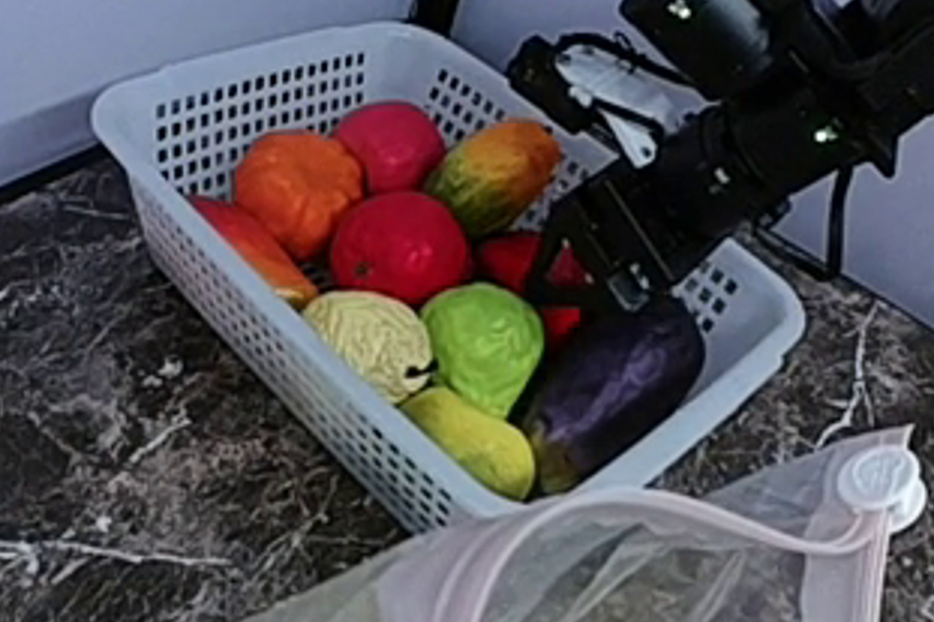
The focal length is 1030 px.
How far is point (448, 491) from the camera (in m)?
0.392
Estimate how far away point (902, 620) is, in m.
0.499
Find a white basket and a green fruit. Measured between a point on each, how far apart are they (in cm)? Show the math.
White basket: at (181, 121), depth ≈ 59.1 cm
Green fruit: at (491, 338), depth ≈ 52.6 cm
Gap in the image plane ≈ 21.1 cm
Depth gap = 59.1 − 52.6 = 6.5 cm
Straight-line distance = √(gap in the image plane² + depth gap²) = √(21.1² + 6.5²) = 22.1 cm
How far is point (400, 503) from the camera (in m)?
0.461
